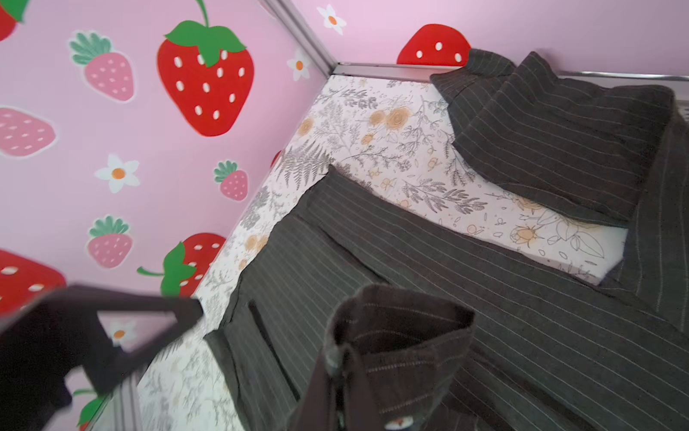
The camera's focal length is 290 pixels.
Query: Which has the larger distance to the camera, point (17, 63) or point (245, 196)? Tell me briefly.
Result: Of the pair point (17, 63) and point (245, 196), the one farther out is point (245, 196).
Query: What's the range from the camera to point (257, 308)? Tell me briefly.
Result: The depth of point (257, 308) is 18.1 inches.
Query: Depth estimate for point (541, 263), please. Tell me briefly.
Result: Measured from the camera, point (541, 263) is 10.3 inches away.
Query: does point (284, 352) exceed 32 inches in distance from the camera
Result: no
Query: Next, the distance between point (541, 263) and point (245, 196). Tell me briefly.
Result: The actual distance between point (541, 263) and point (245, 196) is close to 22.2 inches.
